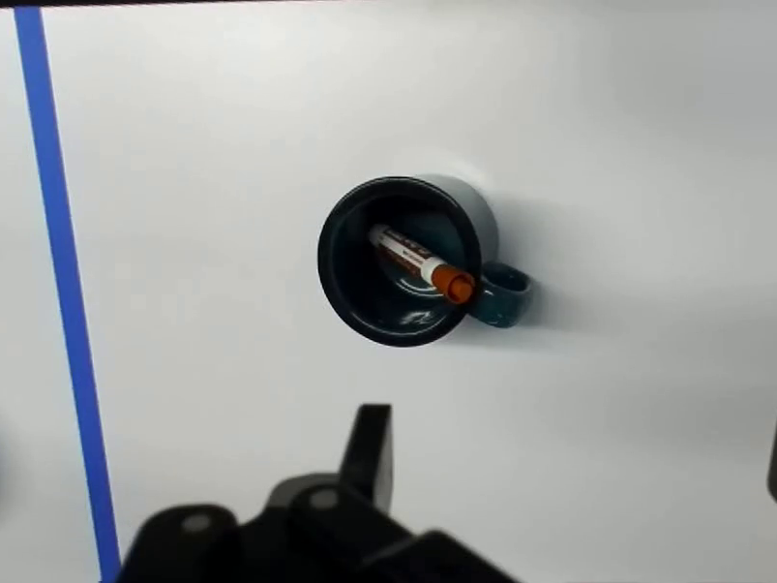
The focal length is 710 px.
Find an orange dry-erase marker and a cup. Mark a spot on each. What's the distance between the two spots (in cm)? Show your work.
Orange dry-erase marker: pixel (407, 253), depth ≈ 43.9 cm
Cup: pixel (390, 306), depth ≈ 46.2 cm
Gap across the image ≈ 3.4 cm
Depth gap = 46.2 - 43.9 = 2.3 cm
Distance = sqrt(gap across the image^2 + depth gap^2) = sqrt(3.4^2 + 2.3^2) = 4.1 cm
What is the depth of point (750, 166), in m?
0.449
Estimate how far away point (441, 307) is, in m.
0.449
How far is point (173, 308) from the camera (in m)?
0.574
